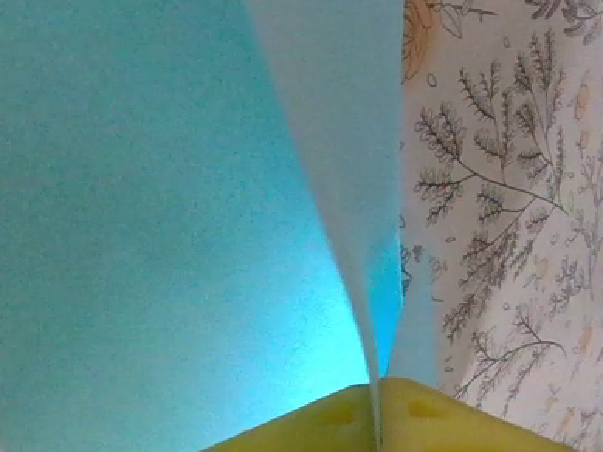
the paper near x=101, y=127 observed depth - 0.091 metres
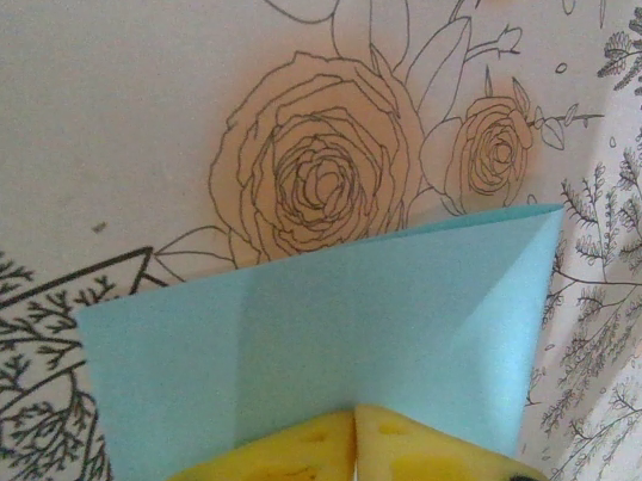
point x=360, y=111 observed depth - 0.075 metres
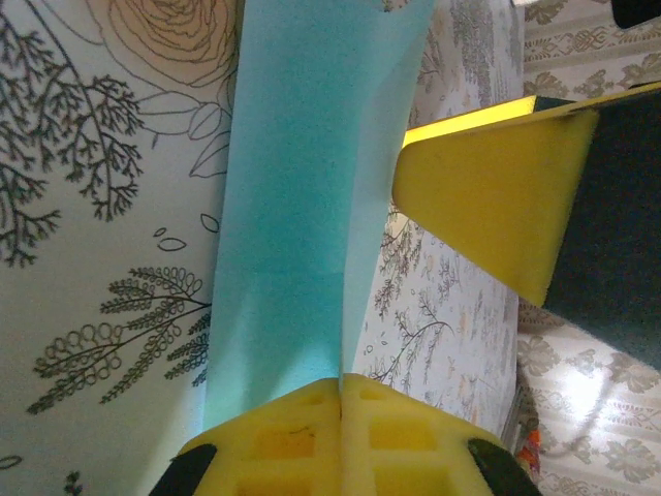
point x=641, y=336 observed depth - 0.073 metres
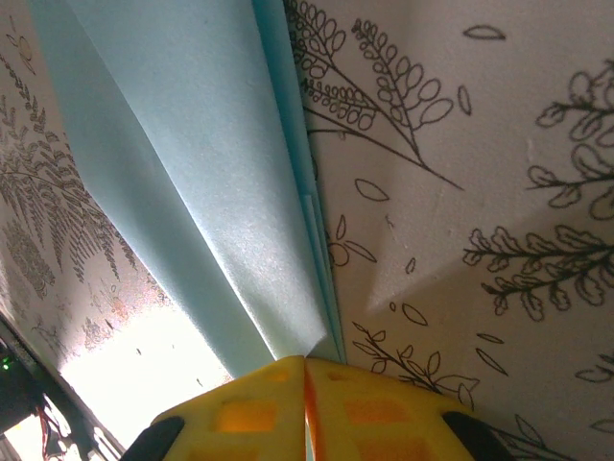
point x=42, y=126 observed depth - 0.138 metres
